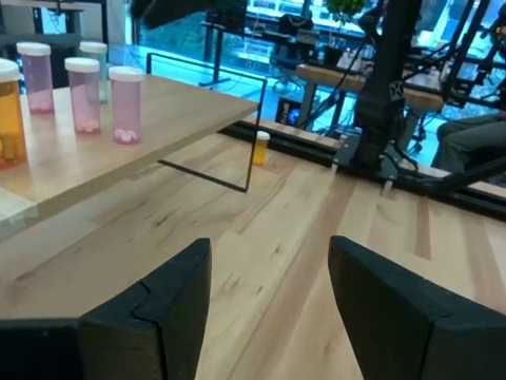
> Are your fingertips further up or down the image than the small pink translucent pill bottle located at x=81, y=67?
down
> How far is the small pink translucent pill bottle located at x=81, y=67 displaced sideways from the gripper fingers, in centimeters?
left 14.0
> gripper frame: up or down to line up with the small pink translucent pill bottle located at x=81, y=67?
up
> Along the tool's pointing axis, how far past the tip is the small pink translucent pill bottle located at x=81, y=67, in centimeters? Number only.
20.1
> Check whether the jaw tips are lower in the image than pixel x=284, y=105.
yes
